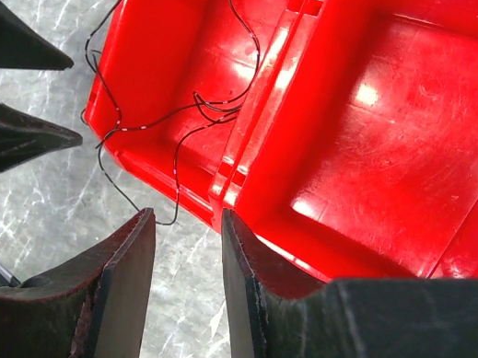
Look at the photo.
What forward distance along the approach axis separates the fingertips from the red tray at pixel (352, 157)?
7.5 centimeters
to reach the red tray at pixel (352, 157) do the jaws go right?
yes
